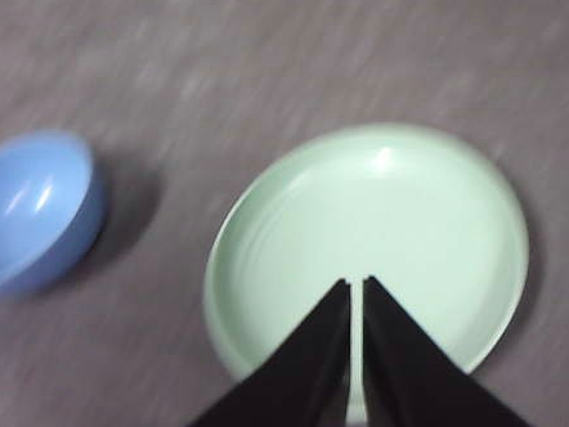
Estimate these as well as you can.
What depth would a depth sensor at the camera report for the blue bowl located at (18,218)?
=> Looks like 0.473 metres.
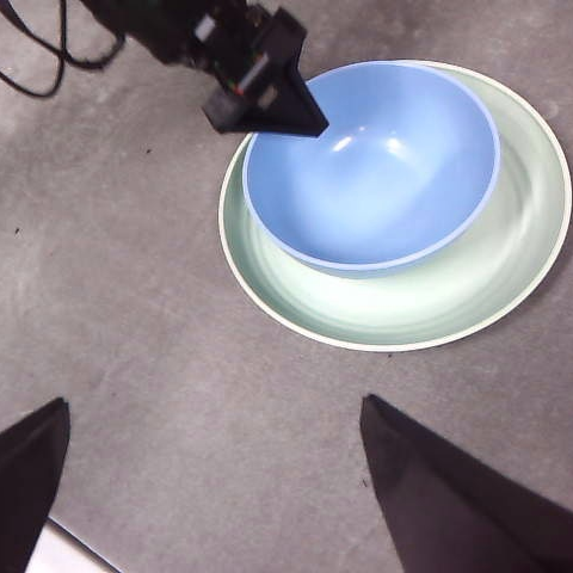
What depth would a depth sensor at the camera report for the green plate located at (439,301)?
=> Looks like 0.312 metres.
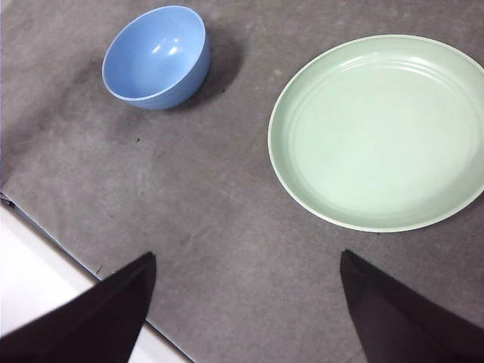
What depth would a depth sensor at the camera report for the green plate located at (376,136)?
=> Looks like 0.329 metres.
